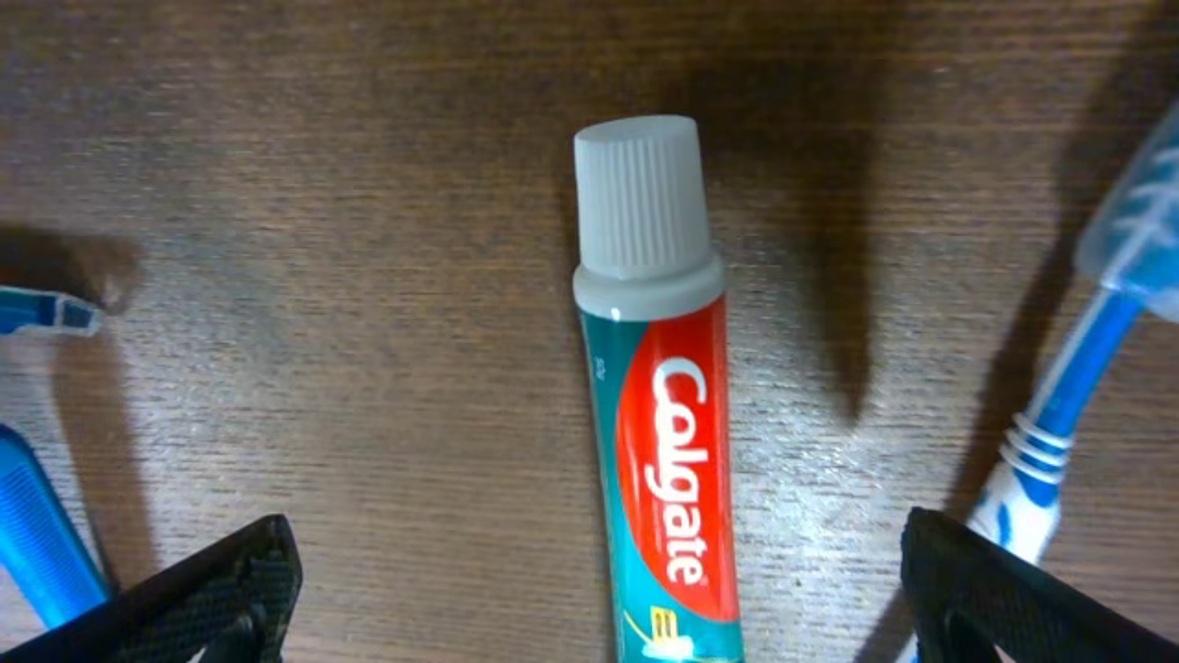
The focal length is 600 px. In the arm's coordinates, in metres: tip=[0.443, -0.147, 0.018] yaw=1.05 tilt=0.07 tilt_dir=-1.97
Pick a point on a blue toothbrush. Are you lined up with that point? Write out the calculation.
Blue toothbrush: at (1128, 255)
Where the gripper would land: (592, 452)
Gap right in the image: about 0.073 m
Gap up in the image: about 0.047 m
Image right, in the arm's axes = (cos(yaw), sin(yaw)) = (cos(1.05), sin(1.05)) = (0.498, 0.867)
Image up, in the arm's axes = (-sin(yaw), cos(yaw)) = (-0.867, 0.498)
Move = gap right * image right + gap up * image up = 0.073 * (0.498, 0.867) + 0.047 * (-0.867, 0.498) = (-0.004, 0.087) m
Target = tip + move = (0.443, -0.147) + (-0.004, 0.087) = (0.439, -0.060) m
Distance to move = sqrt((-0.004)^2 + 0.087^2) = 0.087 m
Lined up (within 0.02 m)? 0.087 >= 0.02, so no
